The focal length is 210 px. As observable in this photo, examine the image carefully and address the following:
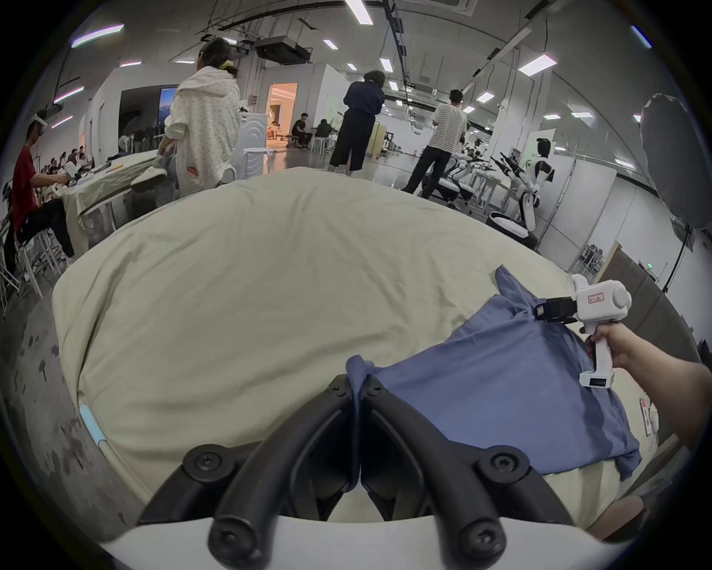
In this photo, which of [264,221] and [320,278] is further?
[264,221]

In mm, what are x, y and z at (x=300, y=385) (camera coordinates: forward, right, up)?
(173, -51, -90)

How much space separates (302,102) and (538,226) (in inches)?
284.98

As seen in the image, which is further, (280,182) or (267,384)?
(280,182)

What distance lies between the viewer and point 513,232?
6.666 feet

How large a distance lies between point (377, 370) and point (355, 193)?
2.165 ft

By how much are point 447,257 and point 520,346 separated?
0.850 feet

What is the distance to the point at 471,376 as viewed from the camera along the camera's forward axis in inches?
7.60

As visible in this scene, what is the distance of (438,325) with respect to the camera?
0.270 m

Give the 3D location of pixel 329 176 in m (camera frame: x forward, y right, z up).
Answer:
(0.867, -0.122, 0.495)

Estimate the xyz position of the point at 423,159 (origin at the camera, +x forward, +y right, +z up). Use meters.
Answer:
(2.514, 0.938, 1.762)

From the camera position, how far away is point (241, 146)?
1747 mm

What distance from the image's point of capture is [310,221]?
43.5cm

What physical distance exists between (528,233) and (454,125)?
168.2 cm

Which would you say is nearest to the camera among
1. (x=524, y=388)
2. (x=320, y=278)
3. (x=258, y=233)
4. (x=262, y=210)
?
(x=524, y=388)

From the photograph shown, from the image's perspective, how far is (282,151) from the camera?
4.805 m

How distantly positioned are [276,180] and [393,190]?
509 mm

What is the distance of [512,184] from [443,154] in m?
1.580

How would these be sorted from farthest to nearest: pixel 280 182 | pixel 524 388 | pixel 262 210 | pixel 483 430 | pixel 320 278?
1. pixel 280 182
2. pixel 262 210
3. pixel 320 278
4. pixel 524 388
5. pixel 483 430

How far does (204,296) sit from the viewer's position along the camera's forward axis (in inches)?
8.70

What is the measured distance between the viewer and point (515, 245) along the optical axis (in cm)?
78.7

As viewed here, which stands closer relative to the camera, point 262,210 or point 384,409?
point 384,409

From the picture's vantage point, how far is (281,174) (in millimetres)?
769
